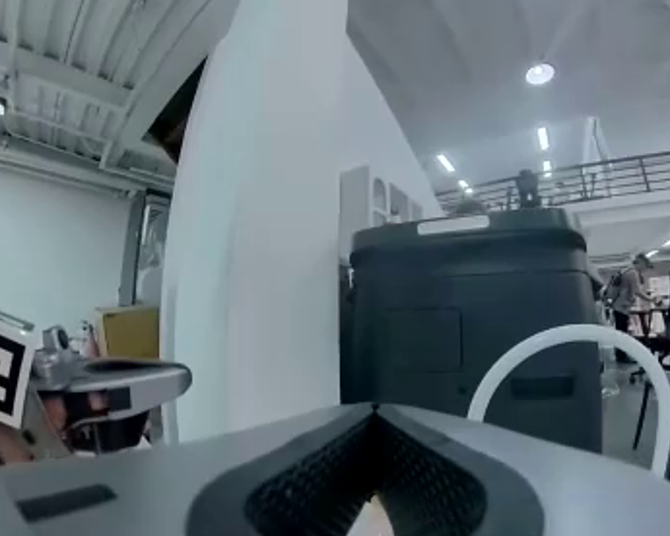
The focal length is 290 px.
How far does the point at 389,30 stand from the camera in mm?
3635

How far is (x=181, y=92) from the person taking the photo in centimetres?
196.5

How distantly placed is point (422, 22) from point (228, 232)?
4814mm

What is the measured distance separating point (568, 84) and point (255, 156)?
575.7 cm

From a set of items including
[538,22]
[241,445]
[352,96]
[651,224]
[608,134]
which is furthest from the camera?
[608,134]

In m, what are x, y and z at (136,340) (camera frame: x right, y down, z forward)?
(-0.912, 0.328, 1.228)

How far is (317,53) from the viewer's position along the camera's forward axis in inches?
24.36

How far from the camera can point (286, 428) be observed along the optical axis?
0.089 meters

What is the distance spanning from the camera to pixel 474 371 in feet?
1.579

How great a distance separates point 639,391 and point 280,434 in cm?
321.0

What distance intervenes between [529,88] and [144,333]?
5.929 meters

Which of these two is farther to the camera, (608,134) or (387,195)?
(608,134)

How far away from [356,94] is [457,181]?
3.781 metres

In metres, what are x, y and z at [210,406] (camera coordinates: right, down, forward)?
(-0.203, 0.221, 0.438)

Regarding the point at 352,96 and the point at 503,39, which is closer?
the point at 352,96

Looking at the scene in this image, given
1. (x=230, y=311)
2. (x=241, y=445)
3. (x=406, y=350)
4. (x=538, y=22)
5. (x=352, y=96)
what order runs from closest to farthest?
(x=241, y=445) < (x=230, y=311) < (x=406, y=350) < (x=352, y=96) < (x=538, y=22)

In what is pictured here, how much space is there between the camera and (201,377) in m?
0.462

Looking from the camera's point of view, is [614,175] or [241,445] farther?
[614,175]

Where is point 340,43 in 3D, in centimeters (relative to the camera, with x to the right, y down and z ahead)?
(-0.1, -62.1, 70.0)

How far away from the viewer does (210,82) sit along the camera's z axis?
1.347m

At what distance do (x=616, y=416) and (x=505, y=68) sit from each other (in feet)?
16.398

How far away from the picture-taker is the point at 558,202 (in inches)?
165.64

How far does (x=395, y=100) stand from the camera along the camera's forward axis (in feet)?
15.786
